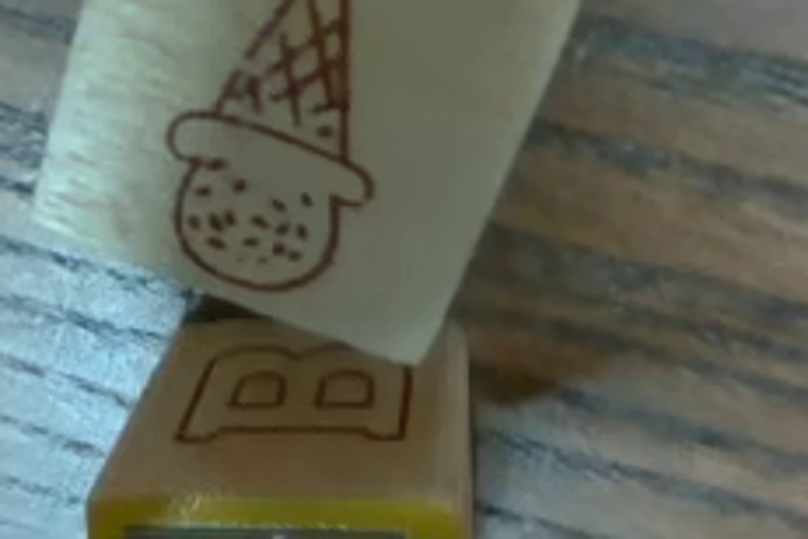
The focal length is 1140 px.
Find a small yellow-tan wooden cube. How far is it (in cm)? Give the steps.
Position in the image: (316, 47)
Endpoints: (81, 12), (501, 178)
Span in the image = √((501 − 81)² + (178 − 12)²) = 452 px
Physical span ≈ 3.0 cm
Depth = focal length × physical span / span in the image = 1140 × 3.0 / 452 = 7.6 cm
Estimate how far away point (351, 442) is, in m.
0.092
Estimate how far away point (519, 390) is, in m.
0.113
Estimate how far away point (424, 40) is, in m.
0.072
